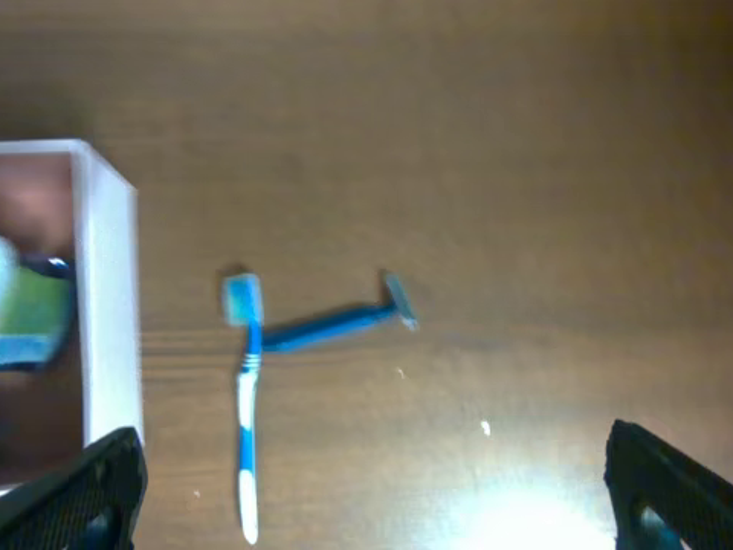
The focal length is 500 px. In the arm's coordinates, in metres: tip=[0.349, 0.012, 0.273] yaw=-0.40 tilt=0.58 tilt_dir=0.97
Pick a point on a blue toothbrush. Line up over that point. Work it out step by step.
Blue toothbrush: at (242, 284)
Going straight down, the gripper lands at: (309, 371)
Error right in the image ≈ -0.052 m
Error up in the image ≈ 0.065 m
Image right, in the arm's axes = (cos(yaw), sin(yaw)) = (cos(-0.40), sin(-0.40)) = (0.921, -0.389)
Image up, in the arm's axes = (-sin(yaw), cos(yaw)) = (0.389, 0.921)
Move = error right * image right + error up * image up = -0.052 * (0.921, -0.389) + 0.065 * (0.389, 0.921) = (-0.023, 0.080) m
New position = tip + move = (0.349, 0.012) + (-0.023, 0.080) = (0.326, 0.092) m
Distance to move = sqrt((-0.023)^2 + 0.080^2) = 0.083 m
Already lined up (within 0.02 m)? 0.083 >= 0.02, so no
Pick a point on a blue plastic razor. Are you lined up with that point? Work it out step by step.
Blue plastic razor: at (289, 338)
Going straight down, the gripper lands at: (309, 371)
Error right in the image ≈ -0.016 m
Error up in the image ≈ 0.025 m
Image right, in the arm's axes = (cos(yaw), sin(yaw)) = (cos(-0.40), sin(-0.40)) = (0.921, -0.389)
Image up, in the arm's axes = (-sin(yaw), cos(yaw)) = (0.389, 0.921)
Move = error right * image right + error up * image up = -0.016 * (0.921, -0.389) + 0.025 * (0.389, 0.921) = (-0.005, 0.029) m
New position = tip + move = (0.349, 0.012) + (-0.005, 0.029) = (0.344, 0.041) m
Distance to move = sqrt((-0.005)^2 + 0.029^2) = 0.029 m
Lined up (within 0.02 m)? 0.029 >= 0.02, so no
